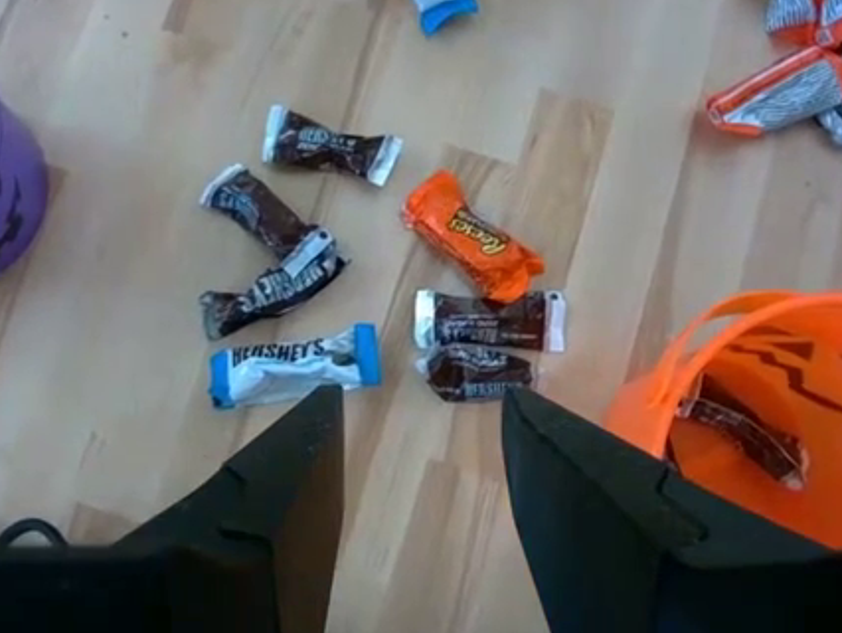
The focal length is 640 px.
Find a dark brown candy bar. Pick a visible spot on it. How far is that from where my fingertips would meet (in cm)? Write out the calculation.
Where the fingertips would meet: at (426, 415), depth: about 11.0 cm
Dark brown candy bar: at (311, 147), depth: about 34.5 cm
Ahead = object depth - fingertip depth = 34.5 - 11.0 = 23.5 cm
Right of the fingertips: about -4.0 cm
Down from the fingertips: about -10.3 cm
Straight-line distance = sqrt(ahead^2 + right^2 + down^2) = sqrt(23.5^2 + (-4.0)^2 + (-10.3)^2) = 26.0 cm
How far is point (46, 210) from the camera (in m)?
0.360
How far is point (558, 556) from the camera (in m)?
0.083
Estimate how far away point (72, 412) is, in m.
0.347
